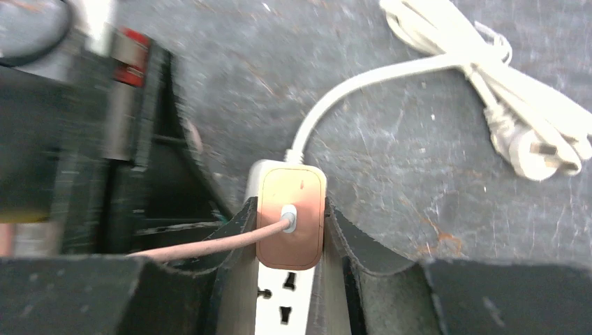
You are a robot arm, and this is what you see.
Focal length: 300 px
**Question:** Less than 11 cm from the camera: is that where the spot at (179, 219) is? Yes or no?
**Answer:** No.

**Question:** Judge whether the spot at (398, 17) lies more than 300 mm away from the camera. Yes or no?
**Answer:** No.

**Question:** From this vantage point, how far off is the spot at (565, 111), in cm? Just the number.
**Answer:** 18.6

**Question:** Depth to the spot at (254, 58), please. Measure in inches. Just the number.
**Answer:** 9.4

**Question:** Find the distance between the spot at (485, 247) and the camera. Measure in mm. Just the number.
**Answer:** 204

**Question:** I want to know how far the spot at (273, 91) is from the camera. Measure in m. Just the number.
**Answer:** 0.233

